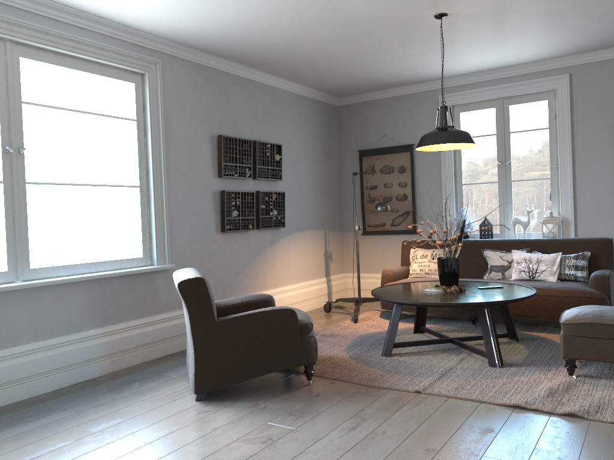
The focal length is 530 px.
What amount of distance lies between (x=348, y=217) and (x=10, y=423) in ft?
16.1

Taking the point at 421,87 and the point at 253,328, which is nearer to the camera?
the point at 253,328

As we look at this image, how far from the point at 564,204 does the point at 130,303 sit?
456 cm

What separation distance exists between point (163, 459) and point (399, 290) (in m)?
2.52

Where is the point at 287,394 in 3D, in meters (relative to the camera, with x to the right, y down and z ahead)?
(-0.13, 1.08, 3.43)

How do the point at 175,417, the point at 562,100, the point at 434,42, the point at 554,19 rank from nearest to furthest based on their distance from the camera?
the point at 175,417, the point at 554,19, the point at 434,42, the point at 562,100

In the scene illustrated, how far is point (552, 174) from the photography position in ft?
19.3

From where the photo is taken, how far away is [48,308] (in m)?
3.75

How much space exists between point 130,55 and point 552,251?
4333mm

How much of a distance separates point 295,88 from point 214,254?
2.40 m

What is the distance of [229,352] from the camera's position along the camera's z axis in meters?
3.38

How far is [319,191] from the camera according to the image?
6.84 m

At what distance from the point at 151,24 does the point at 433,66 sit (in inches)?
120

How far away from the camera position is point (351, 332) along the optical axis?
498 centimetres

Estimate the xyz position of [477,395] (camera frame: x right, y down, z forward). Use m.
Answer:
(1.04, 1.03, 3.24)

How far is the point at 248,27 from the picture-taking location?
4429 mm

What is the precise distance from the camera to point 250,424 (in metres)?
2.94

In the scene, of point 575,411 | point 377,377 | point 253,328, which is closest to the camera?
point 575,411

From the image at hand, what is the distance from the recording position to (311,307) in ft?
21.4

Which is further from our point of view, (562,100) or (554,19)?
(562,100)

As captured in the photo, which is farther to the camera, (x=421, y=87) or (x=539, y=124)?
(x=421, y=87)

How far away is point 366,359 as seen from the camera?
413cm

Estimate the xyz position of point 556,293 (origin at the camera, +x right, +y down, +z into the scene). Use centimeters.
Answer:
(219, 58, 466)
